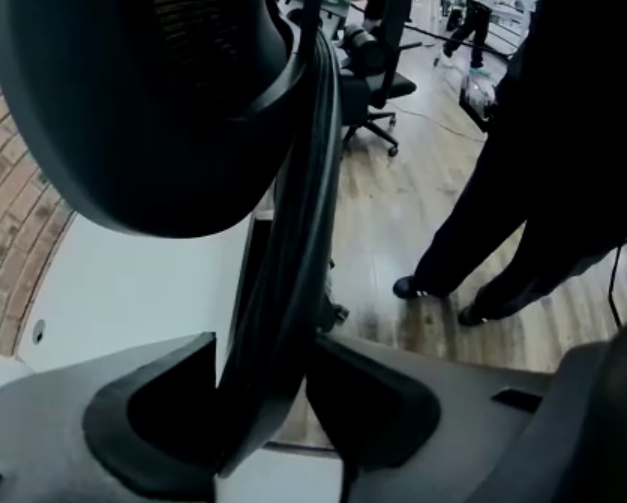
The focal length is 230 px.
What depth would a depth sensor at the camera report for the surface at (387, 161)? I need it in centimetres. Round it. Number only.
Answer:
141
Less than 180 cm between the lens and the surface at (401, 337)? Reply YES or NO.
Answer:
YES.
Less than 20 cm from the camera: is that where the surface at (162, 254) is? Reply YES or NO.
Answer:
NO.
